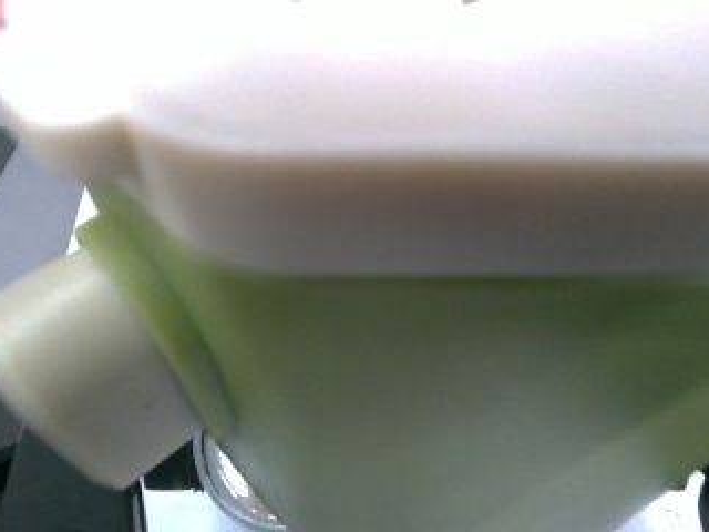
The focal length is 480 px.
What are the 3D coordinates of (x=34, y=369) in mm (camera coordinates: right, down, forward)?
(-18, 6, 26)

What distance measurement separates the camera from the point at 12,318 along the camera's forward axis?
26mm

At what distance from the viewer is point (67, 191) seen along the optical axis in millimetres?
1257

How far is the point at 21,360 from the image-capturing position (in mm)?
26

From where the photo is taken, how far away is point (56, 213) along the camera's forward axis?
1.201 m

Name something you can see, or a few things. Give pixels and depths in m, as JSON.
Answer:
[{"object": "round stub", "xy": [72, 366], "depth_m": 0.028}]

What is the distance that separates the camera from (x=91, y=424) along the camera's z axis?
0.097 ft

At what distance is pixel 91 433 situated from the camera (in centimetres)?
3.0

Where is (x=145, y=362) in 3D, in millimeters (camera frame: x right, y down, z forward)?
(-13, 6, 30)

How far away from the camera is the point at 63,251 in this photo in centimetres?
112.2

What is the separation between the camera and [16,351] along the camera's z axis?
26 millimetres
